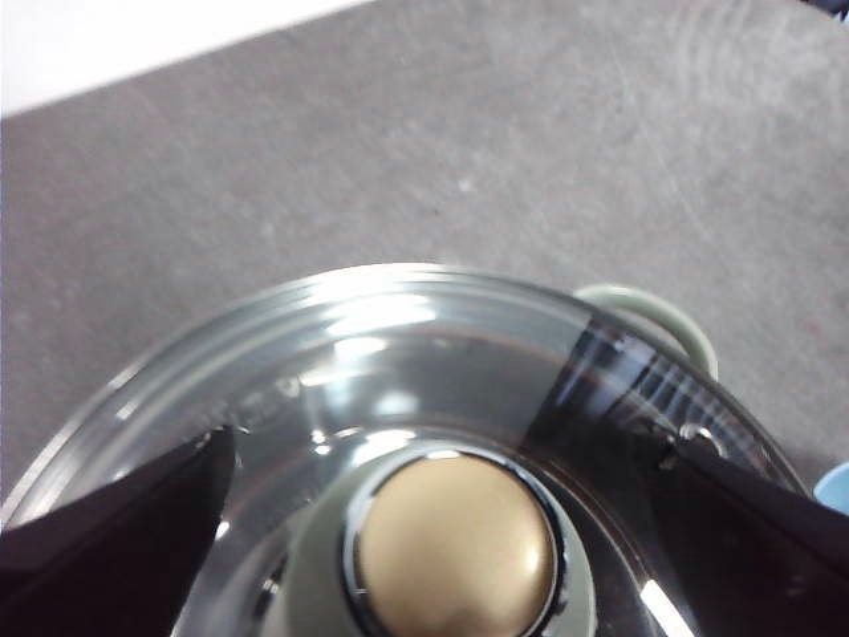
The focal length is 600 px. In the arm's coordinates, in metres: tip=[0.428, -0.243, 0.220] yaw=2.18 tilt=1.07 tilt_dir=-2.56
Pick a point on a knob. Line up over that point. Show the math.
Knob: at (454, 547)
Spot straight below the gripper: (437, 478)
Error right in the image ≈ 0.003 m
Error up in the image ≈ -0.014 m
Image right, in the arm's axes = (cos(yaw), sin(yaw)) = (cos(2.18), sin(2.18)) = (-0.572, 0.820)
Image up, in the arm's axes = (-sin(yaw), cos(yaw)) = (-0.820, -0.572)
Move = error right × image right + error up × image up = 0.003 × (-0.572, 0.820) + (-0.014) × (-0.820, -0.572) = (0.010, 0.010) m
Goal = tip + move = (0.428, -0.243) + (0.010, 0.010) = (0.438, -0.233) m
Length of the move = √(0.010² + 0.010²) = 0.014 m
Lined up to begin with (within 0.02 m)? 0.014 < 0.02, so yes
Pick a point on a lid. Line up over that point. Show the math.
Lid: at (399, 333)
Spot straight below the gripper: (437, 478)
Error right in the image ≈ -0.011 m
Error up in the image ≈ 0.083 m
Image right, in the arm's axes = (cos(yaw), sin(yaw)) = (cos(2.18), sin(2.18)) = (-0.572, 0.820)
Image up, in the arm's axes = (-sin(yaw), cos(yaw)) = (-0.820, -0.572)
Move = error right × image right + error up × image up = -0.011 × (-0.572, 0.820) + 0.083 × (-0.820, -0.572) = (-0.062, -0.056) m
Goal = tip + move = (0.428, -0.243) + (-0.062, -0.056) = (0.366, -0.299) m
Length of the move = √((-0.062)² + (-0.056)²) = 0.084 m
Lined up to begin with (within 0.02 m)? 0.084 ≥ 0.02, so no
